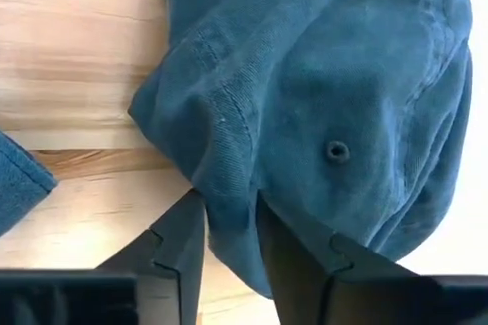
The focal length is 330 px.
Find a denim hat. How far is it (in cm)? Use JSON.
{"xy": [302, 98], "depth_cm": 11.3}
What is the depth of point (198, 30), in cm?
11.3
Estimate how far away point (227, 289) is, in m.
0.193
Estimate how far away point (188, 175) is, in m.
0.114
